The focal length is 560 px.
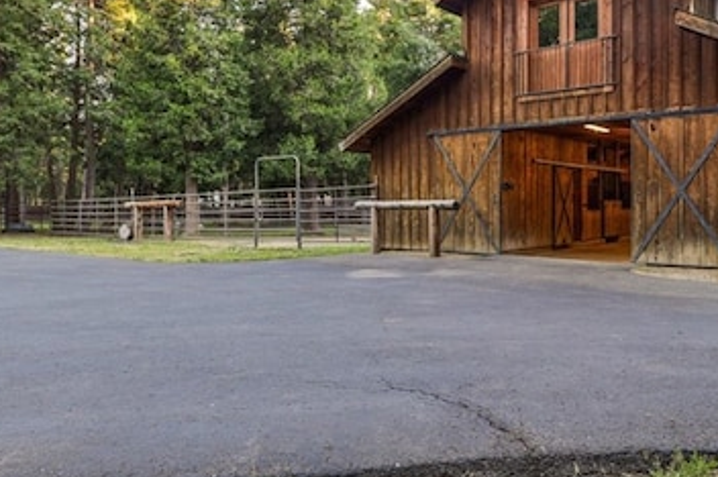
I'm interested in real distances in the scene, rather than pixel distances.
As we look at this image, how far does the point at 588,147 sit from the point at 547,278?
7208 millimetres

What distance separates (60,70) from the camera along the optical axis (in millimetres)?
26046

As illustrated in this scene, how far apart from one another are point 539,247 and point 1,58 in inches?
893

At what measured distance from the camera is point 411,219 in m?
12.2

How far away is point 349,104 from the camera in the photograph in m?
23.7

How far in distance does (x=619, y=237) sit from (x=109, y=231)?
62.7 ft

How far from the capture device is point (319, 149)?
24.1 meters

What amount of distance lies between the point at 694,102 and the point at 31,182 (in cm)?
2530

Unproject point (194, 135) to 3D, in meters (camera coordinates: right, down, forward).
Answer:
(-5.78, -3.92, 22.46)

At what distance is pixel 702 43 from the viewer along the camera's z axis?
7.85 metres

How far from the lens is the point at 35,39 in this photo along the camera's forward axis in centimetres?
2537

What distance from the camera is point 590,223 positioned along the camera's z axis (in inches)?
567

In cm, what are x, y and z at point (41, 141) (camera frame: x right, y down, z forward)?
(-1249, -412, 2609)

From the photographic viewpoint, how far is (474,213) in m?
11.2

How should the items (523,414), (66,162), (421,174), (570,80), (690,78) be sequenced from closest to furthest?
(523,414) < (690,78) < (570,80) < (421,174) < (66,162)

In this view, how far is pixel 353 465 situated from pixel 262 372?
159 centimetres

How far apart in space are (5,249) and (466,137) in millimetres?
12994

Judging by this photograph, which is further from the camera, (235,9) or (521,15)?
(235,9)

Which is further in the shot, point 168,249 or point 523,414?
point 168,249

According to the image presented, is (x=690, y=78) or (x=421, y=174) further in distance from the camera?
(x=421, y=174)

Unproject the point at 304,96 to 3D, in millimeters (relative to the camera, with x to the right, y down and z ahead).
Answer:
(-1931, -5743, 23160)

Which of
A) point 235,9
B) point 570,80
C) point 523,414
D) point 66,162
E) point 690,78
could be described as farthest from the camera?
point 66,162

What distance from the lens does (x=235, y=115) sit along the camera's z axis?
915 inches
